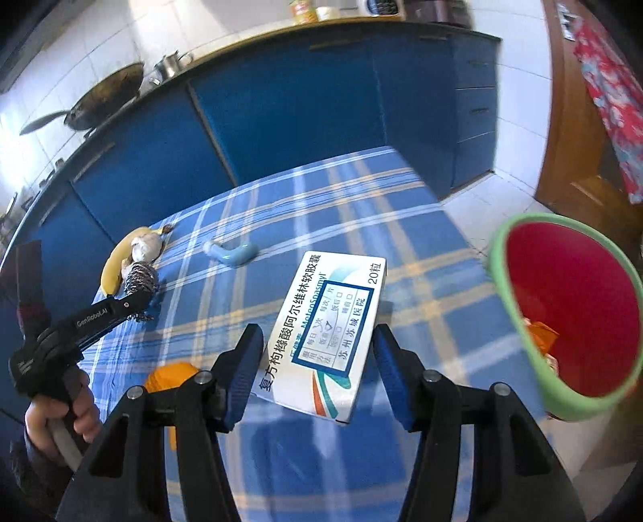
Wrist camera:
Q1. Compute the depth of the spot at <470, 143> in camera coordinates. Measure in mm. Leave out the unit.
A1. 861

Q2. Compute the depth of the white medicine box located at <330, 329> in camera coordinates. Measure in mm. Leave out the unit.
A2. 116

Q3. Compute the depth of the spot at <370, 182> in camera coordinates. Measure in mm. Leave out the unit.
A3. 281

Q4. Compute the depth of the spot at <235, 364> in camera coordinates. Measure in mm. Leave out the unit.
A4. 81

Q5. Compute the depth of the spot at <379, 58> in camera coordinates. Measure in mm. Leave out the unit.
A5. 497

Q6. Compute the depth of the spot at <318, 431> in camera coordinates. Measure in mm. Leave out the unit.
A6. 128

